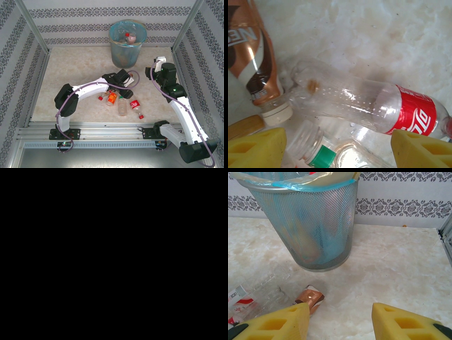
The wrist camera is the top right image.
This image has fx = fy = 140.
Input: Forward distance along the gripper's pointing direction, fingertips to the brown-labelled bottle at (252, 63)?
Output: About 6.0 cm along the axis.
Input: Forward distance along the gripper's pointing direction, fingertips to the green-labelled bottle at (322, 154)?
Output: About 2.6 cm along the axis.
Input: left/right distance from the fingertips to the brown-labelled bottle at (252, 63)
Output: Maybe 8.5 cm to the left.
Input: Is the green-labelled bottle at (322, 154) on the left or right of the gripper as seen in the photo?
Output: That's left.
